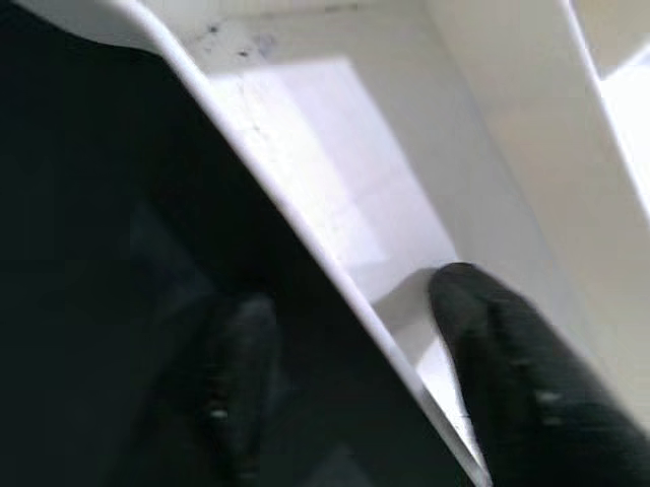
What's the depth of the surface at (317, 170) in this frame? Roughly is fine.
Answer:
11 cm, roughly.
What's the depth of the surface at (402, 125) in this frame? Roughly is fine.
Answer:
12 cm, roughly.
What's the depth of the surface at (438, 122) in this frame? Roughly is fine.
Answer:
13 cm, roughly.
